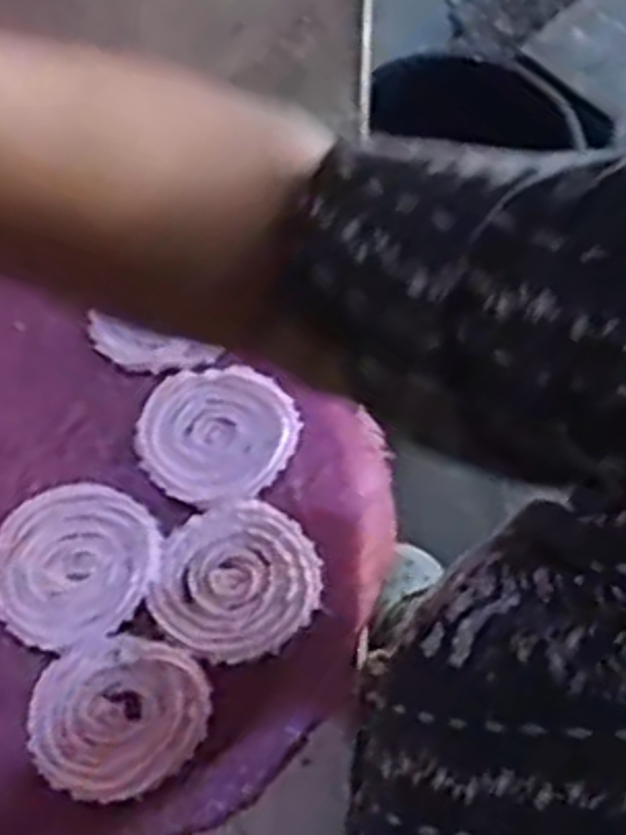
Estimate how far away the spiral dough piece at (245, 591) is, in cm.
58.8
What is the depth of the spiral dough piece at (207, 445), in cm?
61.6
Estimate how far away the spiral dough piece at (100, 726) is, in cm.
55.6
